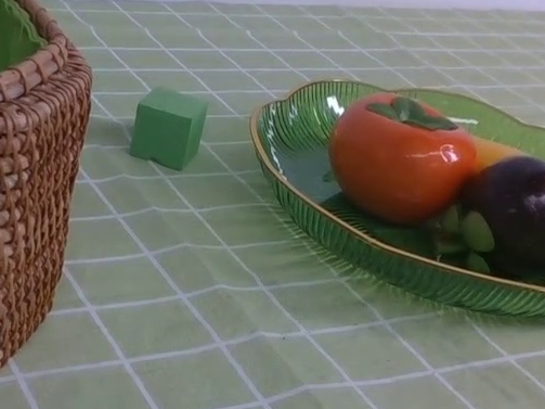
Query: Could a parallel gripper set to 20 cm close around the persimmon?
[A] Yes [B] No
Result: A
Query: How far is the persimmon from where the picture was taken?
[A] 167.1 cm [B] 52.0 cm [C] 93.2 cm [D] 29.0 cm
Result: B
